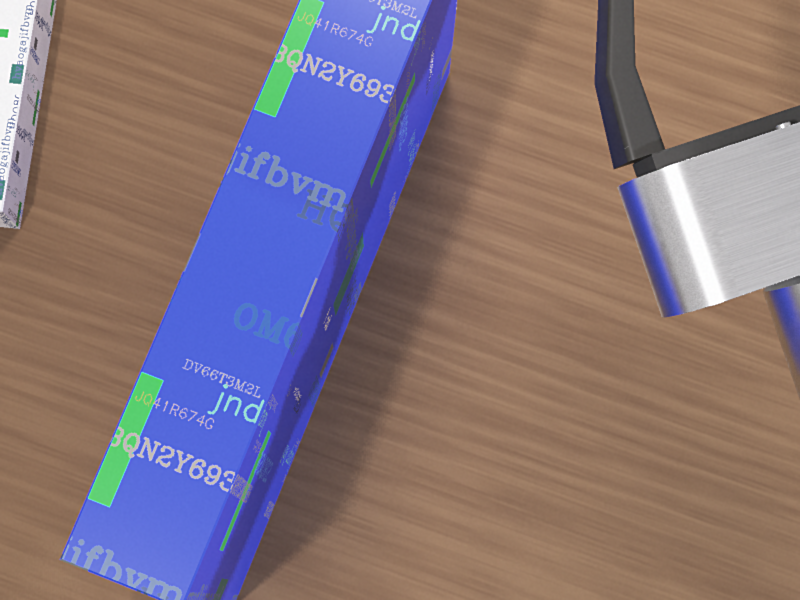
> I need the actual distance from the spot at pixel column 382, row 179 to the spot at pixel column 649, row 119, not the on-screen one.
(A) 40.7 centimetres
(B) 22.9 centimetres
B
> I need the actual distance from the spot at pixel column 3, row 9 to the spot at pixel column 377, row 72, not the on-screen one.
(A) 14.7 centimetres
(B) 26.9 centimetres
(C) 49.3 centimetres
B
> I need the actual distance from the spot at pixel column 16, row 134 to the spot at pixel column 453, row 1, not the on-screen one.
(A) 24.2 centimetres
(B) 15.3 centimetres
A
